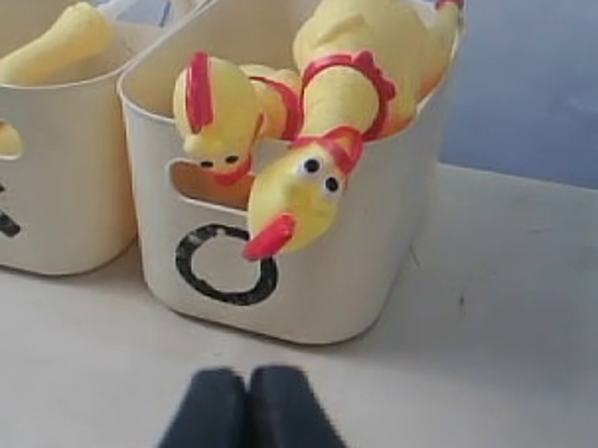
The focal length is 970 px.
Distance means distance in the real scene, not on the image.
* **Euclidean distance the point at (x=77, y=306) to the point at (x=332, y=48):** 241 mm
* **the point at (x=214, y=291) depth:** 582 mm
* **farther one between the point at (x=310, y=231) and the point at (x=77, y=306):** the point at (x=77, y=306)
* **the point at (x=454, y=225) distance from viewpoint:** 711 mm
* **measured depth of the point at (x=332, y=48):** 506 mm
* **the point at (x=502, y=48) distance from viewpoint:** 865 mm
